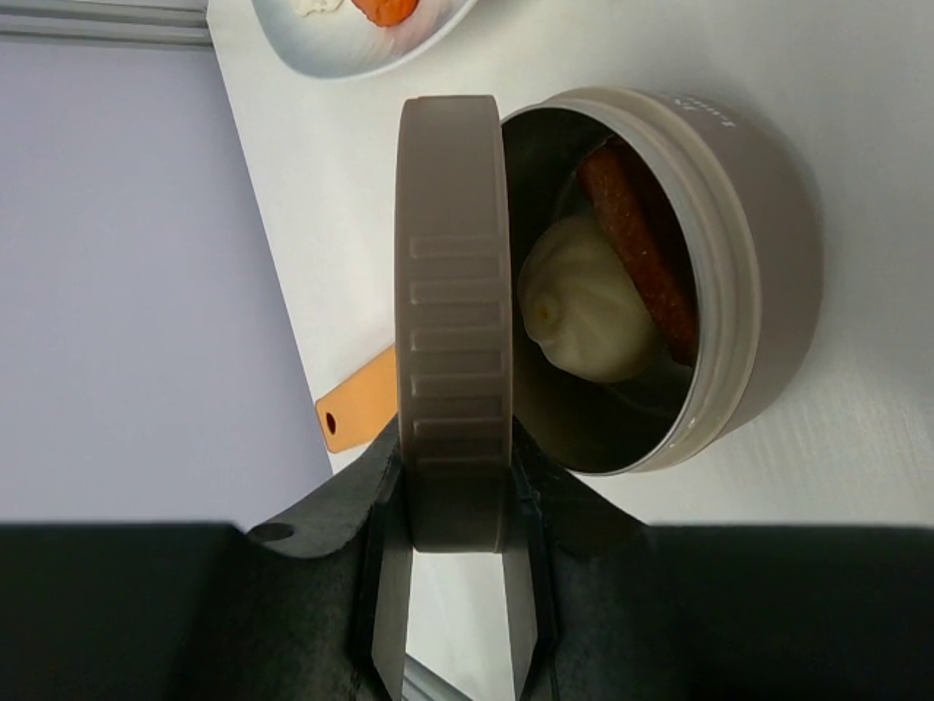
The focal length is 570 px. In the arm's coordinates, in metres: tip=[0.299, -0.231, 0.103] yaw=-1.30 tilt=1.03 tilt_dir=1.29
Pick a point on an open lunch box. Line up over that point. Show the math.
Open lunch box: at (745, 279)
Going straight down, the gripper lands at: (628, 372)
Error right in the picture ≈ 0.040 m
Error up in the picture ≈ 0.043 m
Picture right, in the arm's axes = (cos(yaw), sin(yaw)) = (cos(-1.30), sin(-1.30)) = (0.267, -0.964)
Picture up, in the arm's axes = (-sin(yaw), cos(yaw)) = (0.964, 0.267)
Move = error right * picture right + error up * picture up = 0.040 * (0.267, -0.964) + 0.043 * (0.964, 0.267) = (0.052, -0.027) m
Target = tip + move = (0.299, -0.231) + (0.052, -0.027) = (0.351, -0.258) m
Distance to move = sqrt(0.052^2 + (-0.027)^2) = 0.059 m
Lined up before moving (within 0.02 m)? 0.059 >= 0.02, so no
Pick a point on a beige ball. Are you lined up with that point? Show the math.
Beige ball: at (583, 303)
Going straight down, the gripper lands at: (628, 372)
Error right in the picture ≈ -0.013 m
Error up in the picture ≈ 0.022 m
Picture right, in the arm's axes = (cos(yaw), sin(yaw)) = (cos(-1.30), sin(-1.30)) = (0.267, -0.964)
Picture up, in the arm's axes = (-sin(yaw), cos(yaw)) = (0.964, 0.267)
Move = error right * picture right + error up * picture up = -0.013 * (0.267, -0.964) + 0.022 * (0.964, 0.267) = (0.018, 0.018) m
Target = tip + move = (0.299, -0.231) + (0.018, 0.018) = (0.317, -0.213) m
Distance to move = sqrt(0.018^2 + 0.018^2) = 0.025 m
Lined up (within 0.02 m)? 0.025 >= 0.02, so no
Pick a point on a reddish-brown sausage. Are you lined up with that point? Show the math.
Reddish-brown sausage: at (638, 251)
Going straight down, the gripper lands at: (628, 372)
Error right in the picture ≈ 0.006 m
Error up in the picture ≈ 0.042 m
Picture right, in the arm's axes = (cos(yaw), sin(yaw)) = (cos(-1.30), sin(-1.30)) = (0.267, -0.964)
Picture up, in the arm's axes = (-sin(yaw), cos(yaw)) = (0.964, 0.267)
Move = error right * picture right + error up * picture up = 0.006 * (0.267, -0.964) + 0.042 * (0.964, 0.267) = (0.042, 0.005) m
Target = tip + move = (0.299, -0.231) + (0.042, 0.005) = (0.341, -0.226) m
Distance to move = sqrt(0.042^2 + 0.005^2) = 0.042 m
Lined up (within 0.02 m)? 0.042 >= 0.02, so no
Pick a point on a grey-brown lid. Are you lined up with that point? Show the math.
Grey-brown lid: at (456, 313)
Going straight down, the gripper lands at: (628, 372)
Error right in the picture ≈ 0.027 m (measured in the arm's xy plane; from this camera angle, the point appears left of the landing spot)
Error up in the picture ≈ 0.043 m
Picture right, in the arm's axes = (cos(yaw), sin(yaw)) = (cos(-1.30), sin(-1.30)) = (0.267, -0.964)
Picture up, in the arm's axes = (-sin(yaw), cos(yaw)) = (0.964, 0.267)
Move = error right * picture right + error up * picture up = 0.027 * (0.267, -0.964) + 0.043 * (0.964, 0.267) = (0.049, -0.015) m
Target = tip + move = (0.299, -0.231) + (0.049, -0.015) = (0.348, -0.246) m
Distance to move = sqrt(0.049^2 + (-0.015)^2) = 0.051 m
Lined up (within 0.02 m)? 0.051 >= 0.02, so no
